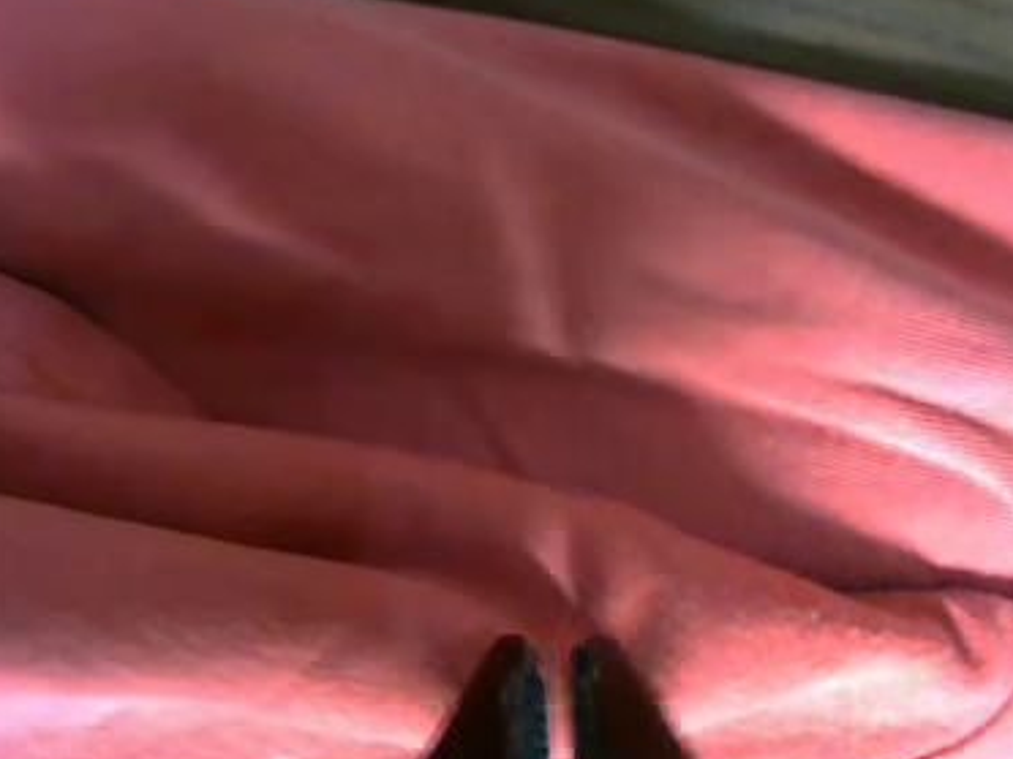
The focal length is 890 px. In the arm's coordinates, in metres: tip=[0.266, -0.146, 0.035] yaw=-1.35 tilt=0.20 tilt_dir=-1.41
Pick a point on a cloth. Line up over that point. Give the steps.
Cloth: at (298, 335)
Where the gripper would land: (527, 595)
Gap right in the image: about -0.025 m
Gap up in the image: about 0.025 m
Image right, in the arm's axes = (cos(yaw), sin(yaw)) = (cos(-1.35), sin(-1.35)) = (0.219, -0.976)
Image up, in the arm's axes = (-sin(yaw), cos(yaw)) = (0.976, 0.219)
Move = gap right * image right + gap up * image up = -0.025 * (0.219, -0.976) + 0.025 * (0.976, 0.219) = (0.019, 0.030) m
Goal = tip + move = (0.266, -0.146) + (0.019, 0.030) = (0.285, -0.116) m
Length of the move = sqrt(0.019^2 + 0.030^2) = 0.036 m
Lined up before the move (within 0.02 m)? 0.036 >= 0.02, so no
